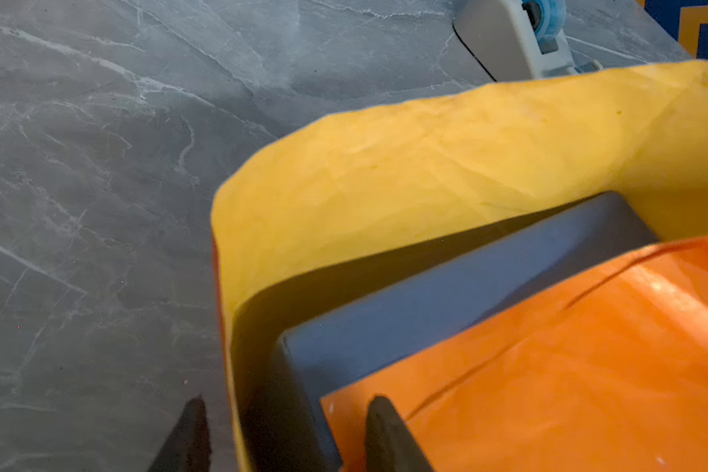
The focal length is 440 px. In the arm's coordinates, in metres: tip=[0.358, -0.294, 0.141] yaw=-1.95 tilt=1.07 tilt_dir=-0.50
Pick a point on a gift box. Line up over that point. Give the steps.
Gift box: pixel (459, 306)
Going straight down, the gripper lands at: (276, 432)
Offset right in the picture ≈ 0.047 m
Offset up in the picture ≈ 0.027 m
Picture right, in the arm's axes = (cos(yaw), sin(yaw)) = (cos(-1.95), sin(-1.95)) = (-0.370, -0.929)
Picture up, in the arm's axes = (-sin(yaw), cos(yaw)) = (0.929, -0.370)
Move = offset right × picture right + offset up × picture up = 0.047 × (-0.370, -0.929) + 0.027 × (0.929, -0.370) = (0.008, -0.054) m
New position = tip + move = (0.358, -0.294) + (0.008, -0.054) = (0.366, -0.348) m
Length of the move = √(0.008² + (-0.054)²) = 0.055 m
Lined up already (within 0.02 m)? 0.055 ≥ 0.02, so no
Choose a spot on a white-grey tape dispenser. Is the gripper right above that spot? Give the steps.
White-grey tape dispenser: pixel (519, 25)
Going straight down, the gripper lands at: (276, 432)
Offset right in the picture ≈ 0.209 m
Offset up in the picture ≈ 0.274 m
Picture right, in the arm's axes = (cos(yaw), sin(yaw)) = (cos(-1.95), sin(-1.95)) = (-0.370, -0.929)
Picture up, in the arm's axes = (-sin(yaw), cos(yaw)) = (0.929, -0.370)
Move = offset right × picture right + offset up × picture up = 0.209 × (-0.370, -0.929) + 0.274 × (0.929, -0.370) = (0.177, -0.296) m
New position = tip + move = (0.358, -0.294) + (0.177, -0.296) = (0.535, -0.590) m
Length of the move = √(0.177² + (-0.296)²) = 0.345 m
Lined up (within 0.02 m)? 0.345 ≥ 0.02, so no
